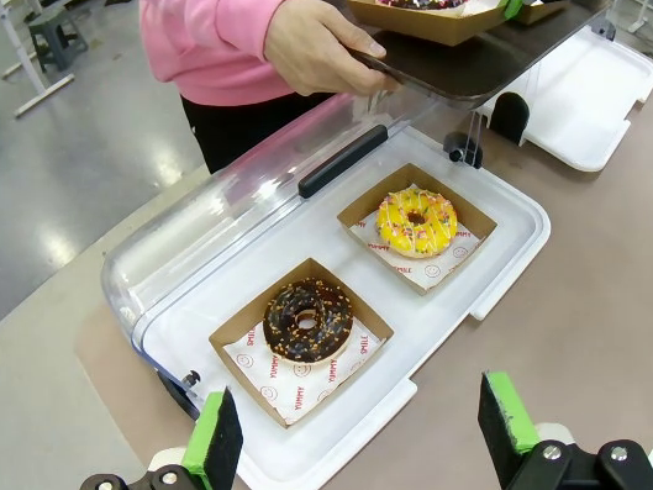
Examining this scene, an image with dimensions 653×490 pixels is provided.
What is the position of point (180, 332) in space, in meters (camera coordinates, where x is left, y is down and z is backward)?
(0.165, 0.098, -0.482)

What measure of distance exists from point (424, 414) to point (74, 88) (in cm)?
293.7

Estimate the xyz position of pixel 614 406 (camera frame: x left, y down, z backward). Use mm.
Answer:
(-310, 175, -391)

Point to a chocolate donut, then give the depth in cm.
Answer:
[307, 320], 45.8 cm

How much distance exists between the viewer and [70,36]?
273.1cm

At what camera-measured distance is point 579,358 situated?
42.8 cm

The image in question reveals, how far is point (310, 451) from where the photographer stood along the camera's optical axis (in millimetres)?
398

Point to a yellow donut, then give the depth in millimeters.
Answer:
[417,222], 516 millimeters

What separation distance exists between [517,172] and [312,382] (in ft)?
1.319

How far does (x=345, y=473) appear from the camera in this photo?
0.389 metres

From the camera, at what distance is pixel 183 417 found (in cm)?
43.9

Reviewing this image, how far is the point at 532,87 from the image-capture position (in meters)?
0.682

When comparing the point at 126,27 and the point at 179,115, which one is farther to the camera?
the point at 126,27

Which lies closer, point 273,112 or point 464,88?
point 464,88

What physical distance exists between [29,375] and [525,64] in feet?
5.935

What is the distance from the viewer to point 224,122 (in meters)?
0.741

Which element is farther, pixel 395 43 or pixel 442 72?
pixel 395 43

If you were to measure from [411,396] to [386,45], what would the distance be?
0.336 meters

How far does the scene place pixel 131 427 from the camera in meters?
0.435
